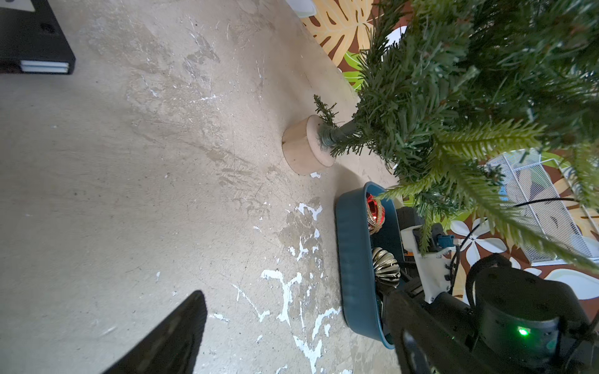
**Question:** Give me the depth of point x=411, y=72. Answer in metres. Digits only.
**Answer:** 0.144

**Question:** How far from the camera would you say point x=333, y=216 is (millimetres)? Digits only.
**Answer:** 384

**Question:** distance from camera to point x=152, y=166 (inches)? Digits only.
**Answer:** 7.0

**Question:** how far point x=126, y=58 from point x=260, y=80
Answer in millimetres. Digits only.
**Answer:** 163

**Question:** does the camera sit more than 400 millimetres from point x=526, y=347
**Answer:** No

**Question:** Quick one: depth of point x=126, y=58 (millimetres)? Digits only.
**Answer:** 181

